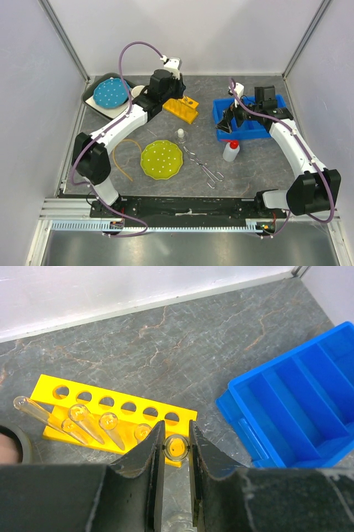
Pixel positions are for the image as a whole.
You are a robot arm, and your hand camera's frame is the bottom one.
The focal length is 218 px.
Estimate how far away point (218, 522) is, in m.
0.050
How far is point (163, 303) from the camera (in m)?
0.498
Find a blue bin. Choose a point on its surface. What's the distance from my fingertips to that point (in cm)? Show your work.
Where the fingertips would meet: at (177, 426), depth ≈ 14.9 cm
Blue bin: at (293, 404), depth ≈ 45.9 cm
Ahead = object depth - fingertip depth = 45.9 - 14.9 = 31.0 cm
Right of the fingertips ≈ 24.3 cm
Down from the fingertips ≈ -0.8 cm
Straight-line distance = √(ahead² + right² + down²) = √(31.0² + 24.3² + (-0.8)²) = 39.4 cm
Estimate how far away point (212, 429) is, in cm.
41.4
